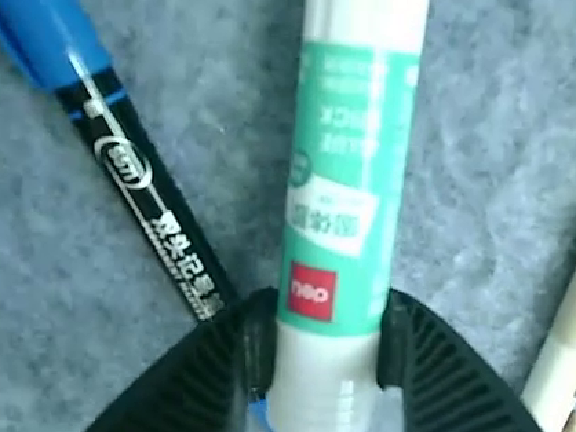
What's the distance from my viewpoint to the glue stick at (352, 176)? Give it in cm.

9.6 centimetres

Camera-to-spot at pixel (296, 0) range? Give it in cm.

10.7 centimetres

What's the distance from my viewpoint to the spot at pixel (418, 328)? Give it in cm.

11.0 centimetres

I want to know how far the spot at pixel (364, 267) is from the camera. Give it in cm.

10.2 centimetres

